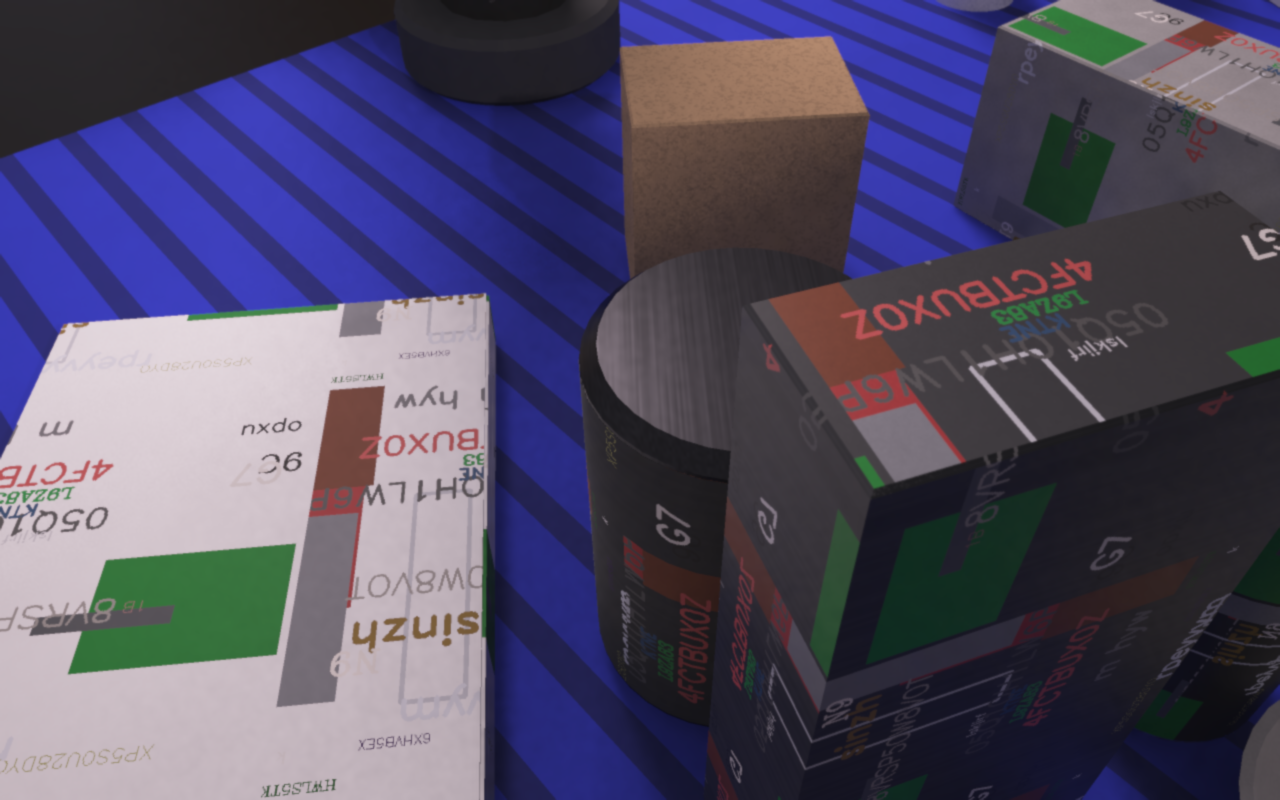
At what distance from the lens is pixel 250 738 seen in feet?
0.806

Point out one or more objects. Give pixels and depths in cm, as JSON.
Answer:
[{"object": "box", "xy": [739, 149], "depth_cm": 33.6}]

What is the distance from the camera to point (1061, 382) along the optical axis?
0.416 feet

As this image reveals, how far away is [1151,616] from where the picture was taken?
0.560 ft

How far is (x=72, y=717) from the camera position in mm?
250

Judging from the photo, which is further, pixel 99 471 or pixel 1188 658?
pixel 99 471

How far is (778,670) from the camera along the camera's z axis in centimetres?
16.6

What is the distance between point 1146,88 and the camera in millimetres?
346

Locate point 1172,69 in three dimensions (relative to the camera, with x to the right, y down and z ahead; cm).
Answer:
(19.0, -11.8, 35.5)

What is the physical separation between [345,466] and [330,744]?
92mm

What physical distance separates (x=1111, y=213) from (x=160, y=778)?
36.3 centimetres

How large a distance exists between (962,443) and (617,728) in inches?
7.00

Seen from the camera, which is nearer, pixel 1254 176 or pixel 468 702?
pixel 468 702

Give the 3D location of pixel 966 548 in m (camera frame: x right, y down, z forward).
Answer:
(0.043, 0.020, 0.131)

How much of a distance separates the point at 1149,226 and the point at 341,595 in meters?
0.218

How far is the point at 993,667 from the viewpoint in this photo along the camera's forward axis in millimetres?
162

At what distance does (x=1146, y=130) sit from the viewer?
352 mm

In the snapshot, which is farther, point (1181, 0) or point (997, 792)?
point (1181, 0)
